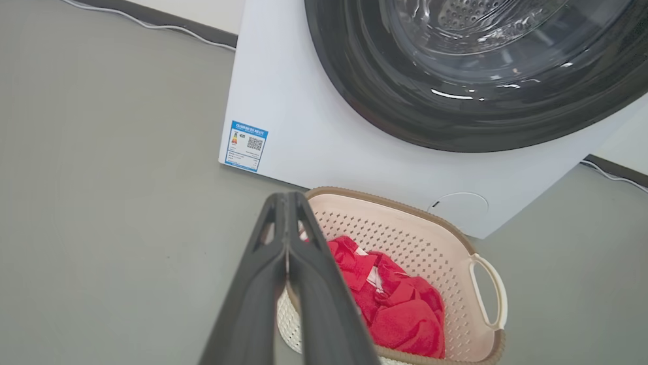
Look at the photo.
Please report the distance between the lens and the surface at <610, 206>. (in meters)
1.173 meters.
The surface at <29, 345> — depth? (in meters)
0.330 meters.
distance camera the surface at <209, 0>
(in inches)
33.9 inches.
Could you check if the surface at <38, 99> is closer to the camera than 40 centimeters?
No.
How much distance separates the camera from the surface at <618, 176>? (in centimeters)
132.1 centimeters.
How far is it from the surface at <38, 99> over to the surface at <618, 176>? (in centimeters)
184.4 centimeters.
